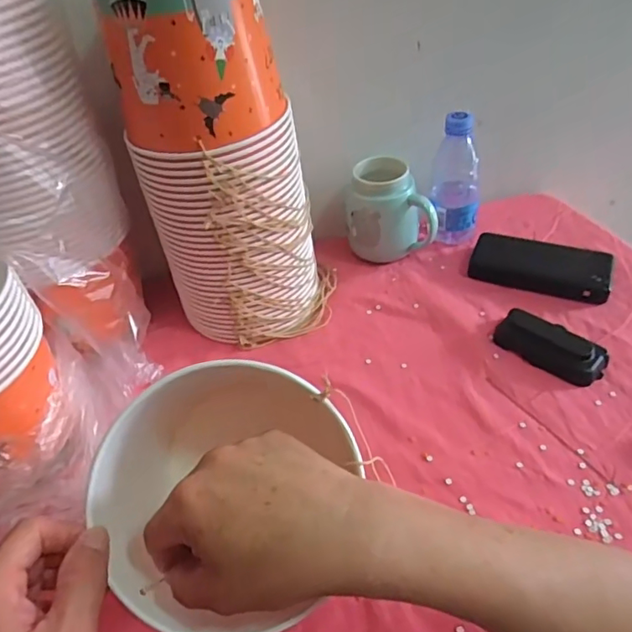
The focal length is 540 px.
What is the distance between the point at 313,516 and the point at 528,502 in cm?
26.3

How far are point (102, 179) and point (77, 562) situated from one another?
35.1 centimetres

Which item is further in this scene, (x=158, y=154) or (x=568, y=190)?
(x=568, y=190)

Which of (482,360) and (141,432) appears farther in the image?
(482,360)

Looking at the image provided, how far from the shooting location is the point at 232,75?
44.9 centimetres

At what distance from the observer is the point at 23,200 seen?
427 mm

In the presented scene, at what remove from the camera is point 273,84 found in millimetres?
487

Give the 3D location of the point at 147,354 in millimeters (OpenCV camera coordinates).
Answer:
(-190, 43, 611)

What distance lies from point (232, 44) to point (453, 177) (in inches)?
13.43

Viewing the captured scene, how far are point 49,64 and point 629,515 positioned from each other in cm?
58.4

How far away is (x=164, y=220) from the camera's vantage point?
547mm

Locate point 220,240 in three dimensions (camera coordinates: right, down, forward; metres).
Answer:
(-0.091, -0.072, 0.517)

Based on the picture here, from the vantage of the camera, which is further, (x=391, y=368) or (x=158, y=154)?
(x=391, y=368)

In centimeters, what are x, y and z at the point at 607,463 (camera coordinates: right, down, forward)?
(25.3, 12.8, 47.1)

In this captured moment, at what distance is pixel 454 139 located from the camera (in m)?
0.646

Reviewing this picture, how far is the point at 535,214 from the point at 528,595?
593 mm

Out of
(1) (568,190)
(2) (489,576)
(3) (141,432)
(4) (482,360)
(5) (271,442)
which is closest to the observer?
(2) (489,576)

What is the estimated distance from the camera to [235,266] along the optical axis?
0.544 metres

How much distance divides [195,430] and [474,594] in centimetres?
27.0

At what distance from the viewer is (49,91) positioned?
429mm

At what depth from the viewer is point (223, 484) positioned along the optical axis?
0.922 ft

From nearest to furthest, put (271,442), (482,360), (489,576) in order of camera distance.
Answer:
1. (489,576)
2. (271,442)
3. (482,360)

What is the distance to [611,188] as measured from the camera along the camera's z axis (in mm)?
847
